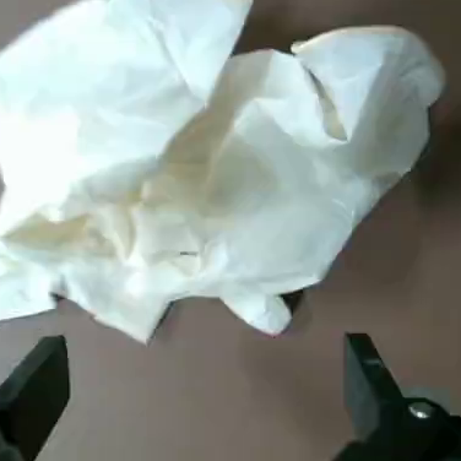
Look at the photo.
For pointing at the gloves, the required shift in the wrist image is up.
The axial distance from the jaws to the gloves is 27 millimeters.
